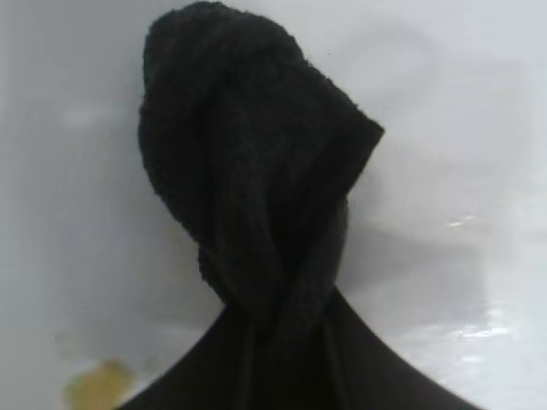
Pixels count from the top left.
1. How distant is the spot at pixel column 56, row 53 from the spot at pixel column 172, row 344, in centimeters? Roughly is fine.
Looks like 9 centimeters.
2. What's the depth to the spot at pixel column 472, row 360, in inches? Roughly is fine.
5 inches or so.
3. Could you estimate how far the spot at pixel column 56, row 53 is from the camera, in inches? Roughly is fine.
About 5 inches from the camera.
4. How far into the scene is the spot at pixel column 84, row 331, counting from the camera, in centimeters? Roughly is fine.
Maybe 13 centimeters.
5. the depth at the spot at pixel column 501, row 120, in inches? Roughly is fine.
I'd say 5 inches.
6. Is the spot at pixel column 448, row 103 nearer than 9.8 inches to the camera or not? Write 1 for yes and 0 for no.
1
